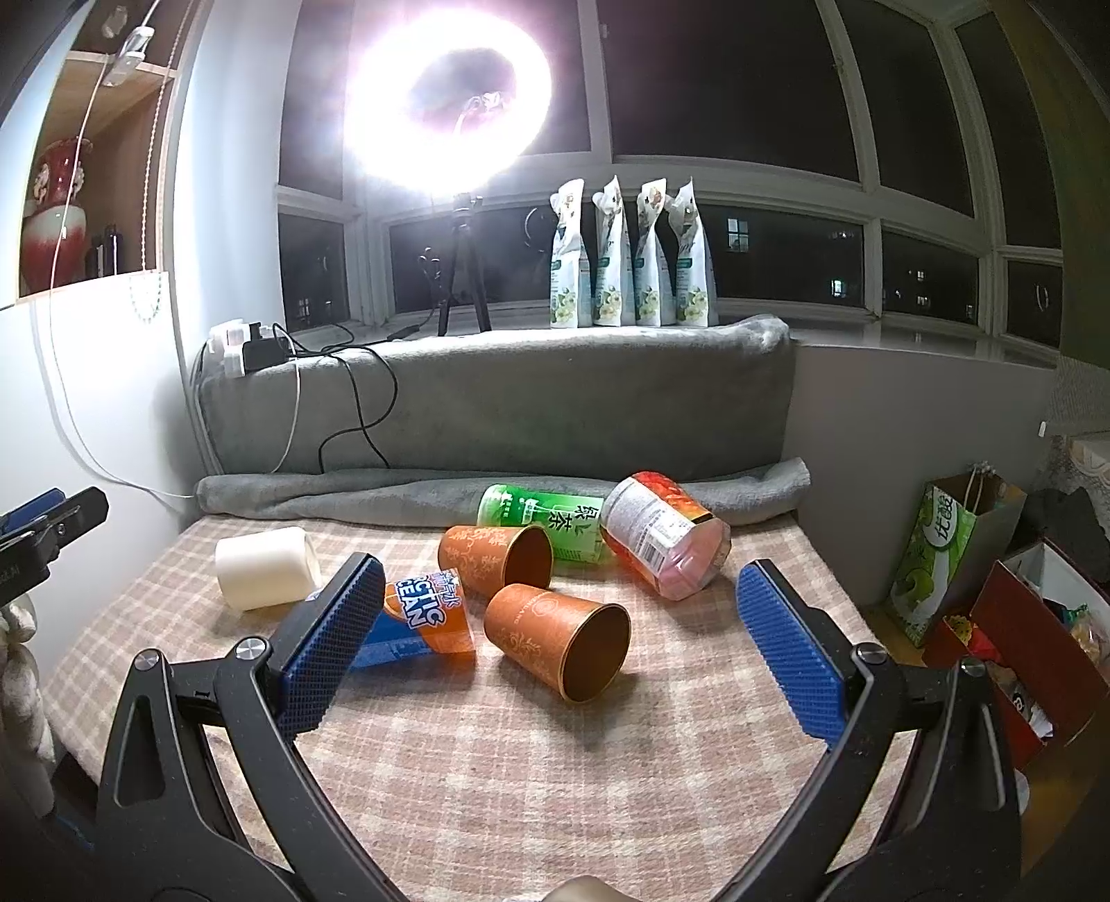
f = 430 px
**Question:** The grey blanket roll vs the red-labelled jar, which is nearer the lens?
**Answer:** the red-labelled jar

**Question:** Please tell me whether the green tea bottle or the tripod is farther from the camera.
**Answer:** the tripod

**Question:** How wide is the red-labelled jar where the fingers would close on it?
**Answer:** 7.6 cm

